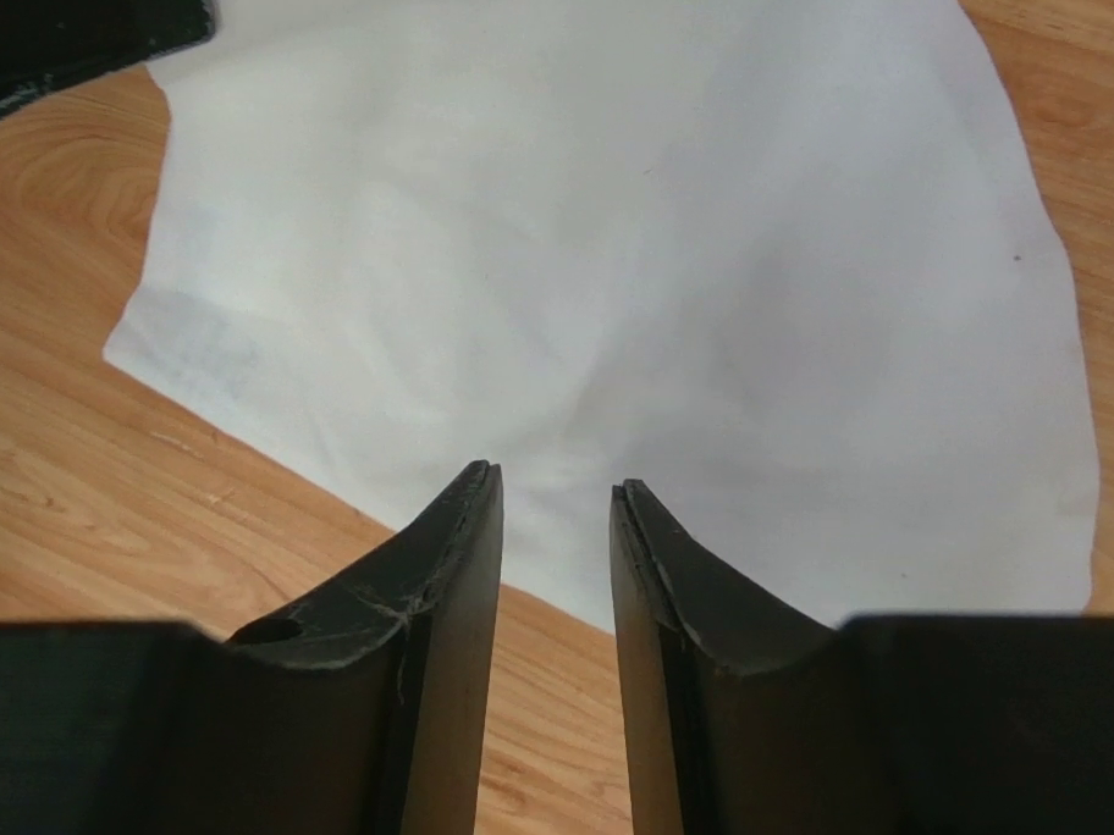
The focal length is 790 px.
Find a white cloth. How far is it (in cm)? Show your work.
Location: (601, 224)
Opposite edges: (134, 296), (1074, 296)
Size in the image = 1074 − 134 = 940 px
True size ≈ 21.7 cm
Distance from the camera = focal length × true size ÷ size in the image = 790 × 21.7 ÷ 940 = 18.2 cm
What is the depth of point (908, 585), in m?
0.173
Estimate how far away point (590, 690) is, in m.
0.203
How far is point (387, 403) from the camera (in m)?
0.195
